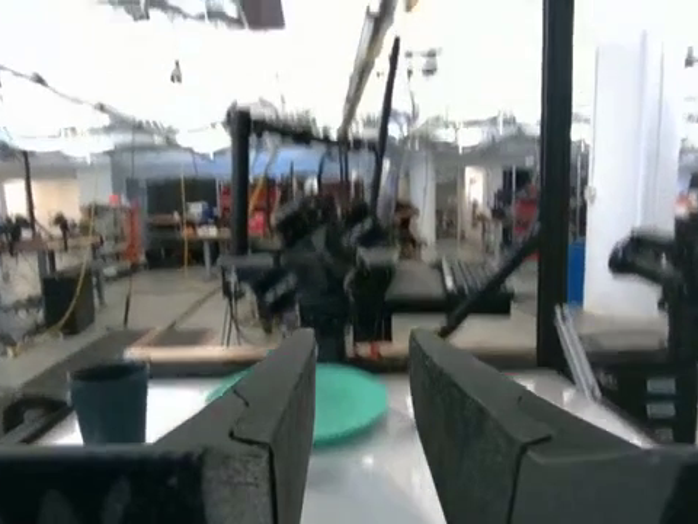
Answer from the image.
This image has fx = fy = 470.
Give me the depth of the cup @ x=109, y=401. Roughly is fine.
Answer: Maybe 18 in.
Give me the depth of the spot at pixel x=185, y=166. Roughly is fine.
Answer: Maybe 179 in.
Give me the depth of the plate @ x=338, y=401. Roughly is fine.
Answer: Maybe 22 in.
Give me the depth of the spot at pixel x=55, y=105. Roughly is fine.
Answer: Maybe 165 in.
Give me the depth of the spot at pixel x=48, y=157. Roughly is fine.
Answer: Maybe 168 in.
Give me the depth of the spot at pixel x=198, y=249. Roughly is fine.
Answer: Maybe 184 in.
